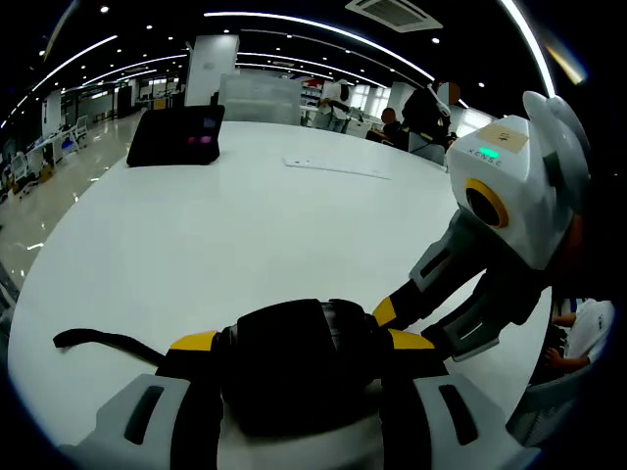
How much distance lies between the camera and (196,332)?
135 mm

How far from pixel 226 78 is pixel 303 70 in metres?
6.012

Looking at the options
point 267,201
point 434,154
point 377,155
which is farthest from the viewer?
point 434,154

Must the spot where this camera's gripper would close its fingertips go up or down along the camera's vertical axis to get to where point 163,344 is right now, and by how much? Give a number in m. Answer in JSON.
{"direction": "down", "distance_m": 0.024}

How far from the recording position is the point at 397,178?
0.566 meters

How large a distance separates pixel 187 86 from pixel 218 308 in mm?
5603

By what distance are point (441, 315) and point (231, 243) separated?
25.7 centimetres

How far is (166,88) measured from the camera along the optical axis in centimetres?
336.0

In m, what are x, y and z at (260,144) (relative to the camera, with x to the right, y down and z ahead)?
(-0.139, -0.273, 0.547)

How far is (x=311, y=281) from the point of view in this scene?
203mm

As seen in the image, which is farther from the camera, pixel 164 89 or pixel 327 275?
pixel 164 89

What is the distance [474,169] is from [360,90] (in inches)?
283.65

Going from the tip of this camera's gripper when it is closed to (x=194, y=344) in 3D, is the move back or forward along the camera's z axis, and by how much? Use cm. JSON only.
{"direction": "back", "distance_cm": 3.8}

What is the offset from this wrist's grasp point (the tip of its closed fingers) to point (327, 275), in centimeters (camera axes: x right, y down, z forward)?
(1.7, -2.0, 9.8)

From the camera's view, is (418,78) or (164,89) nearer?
(164,89)

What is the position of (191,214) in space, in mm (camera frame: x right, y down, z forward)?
(-154, -31, 243)

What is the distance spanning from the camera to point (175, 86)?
3.390 m

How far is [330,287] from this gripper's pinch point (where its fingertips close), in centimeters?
9.0

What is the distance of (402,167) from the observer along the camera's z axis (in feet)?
2.358

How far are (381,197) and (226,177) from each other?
312 mm

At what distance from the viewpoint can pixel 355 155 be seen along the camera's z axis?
65.7 centimetres

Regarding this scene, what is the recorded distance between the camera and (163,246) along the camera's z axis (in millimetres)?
192

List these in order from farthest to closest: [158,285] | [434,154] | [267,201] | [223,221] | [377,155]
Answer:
[434,154] → [377,155] → [267,201] → [223,221] → [158,285]

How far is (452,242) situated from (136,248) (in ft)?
0.992

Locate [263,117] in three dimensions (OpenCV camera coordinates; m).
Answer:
(-0.231, -0.620, 0.921)

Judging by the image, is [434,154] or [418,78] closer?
[434,154]

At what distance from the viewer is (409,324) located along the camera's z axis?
0.129 metres
